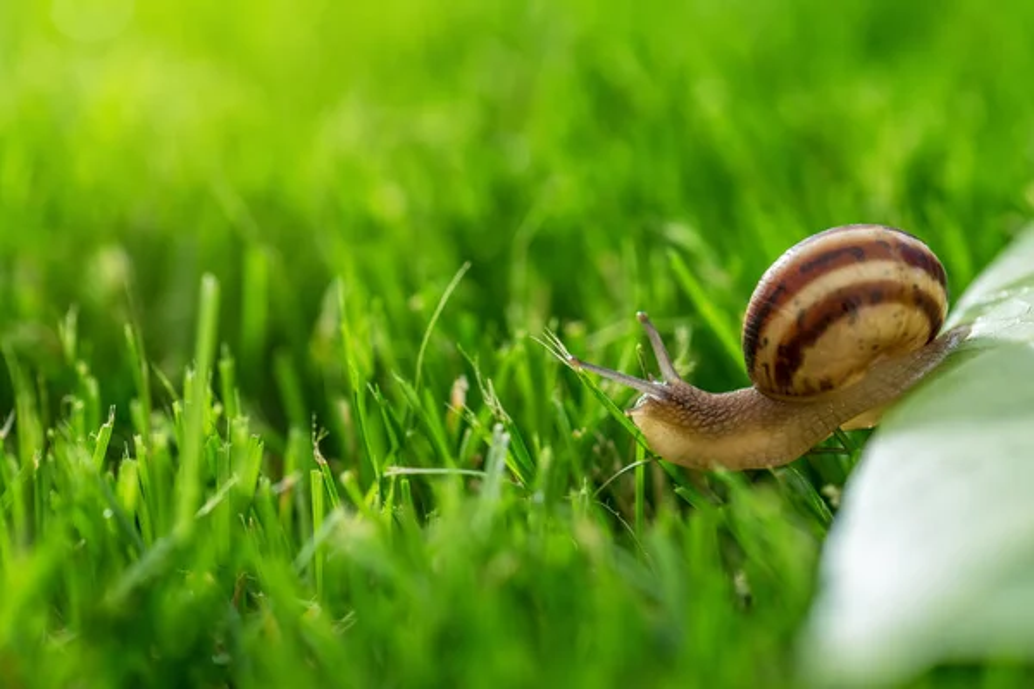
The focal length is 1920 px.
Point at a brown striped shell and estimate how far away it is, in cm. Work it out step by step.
Location: (841, 309)
Edge pixels: (747, 360), (936, 257)
Apparent span = sqrt((936 - 747)^2 + (360 - 257)^2) = 215 px
Real span: about 2.2 cm
Depth = focal length * real span / apparent span = 1920 * 2.2 / 215 = 19.6 cm
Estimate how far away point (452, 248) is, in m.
0.255
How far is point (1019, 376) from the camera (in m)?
0.166
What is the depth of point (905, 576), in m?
0.141
